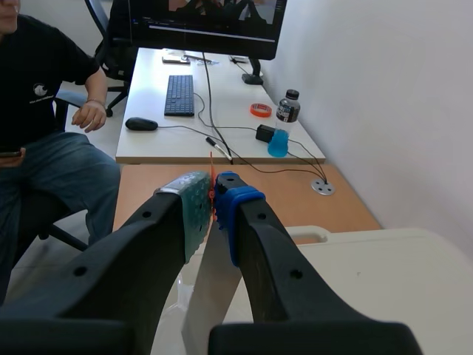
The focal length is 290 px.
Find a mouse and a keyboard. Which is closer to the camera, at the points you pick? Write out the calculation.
Mouse: at (141, 123), depth ≈ 97.8 cm
Keyboard: at (179, 93), depth ≈ 123.3 cm
Comparison: 97.8 < 123.3
Closer: mouse
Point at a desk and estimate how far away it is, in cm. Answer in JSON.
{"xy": [163, 144], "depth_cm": 94.1}
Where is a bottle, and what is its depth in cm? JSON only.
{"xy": [287, 107], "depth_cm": 87.3}
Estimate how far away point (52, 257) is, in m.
1.290
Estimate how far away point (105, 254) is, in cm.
6.9
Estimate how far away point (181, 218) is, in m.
0.103
